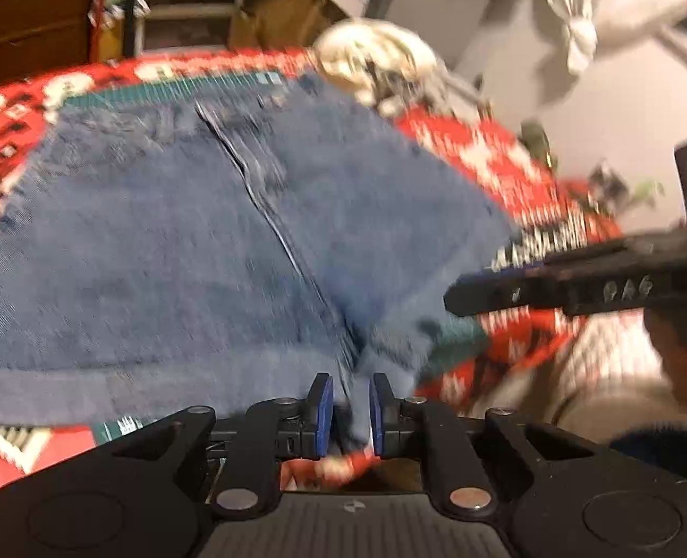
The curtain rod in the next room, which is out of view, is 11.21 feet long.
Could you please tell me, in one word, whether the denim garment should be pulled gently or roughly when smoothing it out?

Gently

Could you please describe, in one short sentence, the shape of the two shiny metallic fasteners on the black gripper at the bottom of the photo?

The two metallic fasteners are round.

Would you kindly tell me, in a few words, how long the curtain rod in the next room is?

11.21 feet

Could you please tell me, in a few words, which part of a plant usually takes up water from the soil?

The roots

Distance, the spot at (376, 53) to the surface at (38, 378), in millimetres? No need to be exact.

516

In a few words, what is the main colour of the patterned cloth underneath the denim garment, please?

Mainly red

